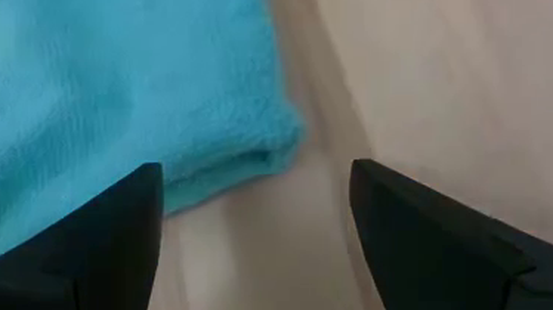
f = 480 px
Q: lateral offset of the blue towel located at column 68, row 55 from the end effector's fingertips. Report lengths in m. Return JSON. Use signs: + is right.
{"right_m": -0.055}

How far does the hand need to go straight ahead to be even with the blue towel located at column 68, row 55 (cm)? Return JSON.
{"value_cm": 5.1}

